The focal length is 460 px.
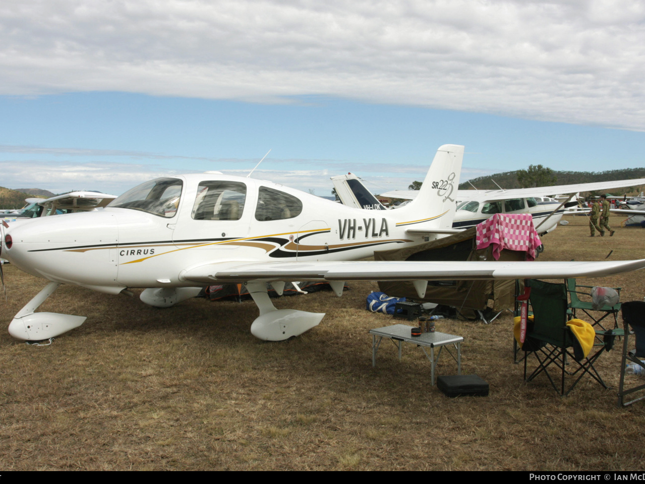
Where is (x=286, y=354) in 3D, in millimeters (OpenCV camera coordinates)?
(-429, 1327, 5397)

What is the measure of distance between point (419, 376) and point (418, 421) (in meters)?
1.04

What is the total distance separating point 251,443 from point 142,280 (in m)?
3.16

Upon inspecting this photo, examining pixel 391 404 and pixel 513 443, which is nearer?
pixel 513 443

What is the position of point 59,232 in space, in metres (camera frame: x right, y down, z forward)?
(-3.07, -0.11, 5.24)

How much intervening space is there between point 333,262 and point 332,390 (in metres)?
2.44

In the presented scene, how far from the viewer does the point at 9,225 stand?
17.1 feet

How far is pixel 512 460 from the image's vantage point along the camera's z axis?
10.3ft

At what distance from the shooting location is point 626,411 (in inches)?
155

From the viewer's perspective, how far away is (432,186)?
9.77 metres

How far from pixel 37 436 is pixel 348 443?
7.60 feet

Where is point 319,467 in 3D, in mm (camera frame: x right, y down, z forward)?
(-22, 1480, 3017)

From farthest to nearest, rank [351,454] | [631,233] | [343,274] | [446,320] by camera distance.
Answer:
[631,233]
[446,320]
[343,274]
[351,454]

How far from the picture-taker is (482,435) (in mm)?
3486

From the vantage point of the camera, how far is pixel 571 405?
13.3ft

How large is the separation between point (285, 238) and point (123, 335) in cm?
258

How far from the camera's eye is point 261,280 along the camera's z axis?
5748mm

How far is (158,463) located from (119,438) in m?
0.53

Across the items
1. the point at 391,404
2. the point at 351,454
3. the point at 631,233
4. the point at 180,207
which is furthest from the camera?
the point at 631,233

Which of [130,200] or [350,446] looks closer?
[350,446]

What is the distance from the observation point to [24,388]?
420 centimetres

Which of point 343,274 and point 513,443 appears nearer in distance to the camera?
point 513,443

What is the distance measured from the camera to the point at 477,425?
3.67m
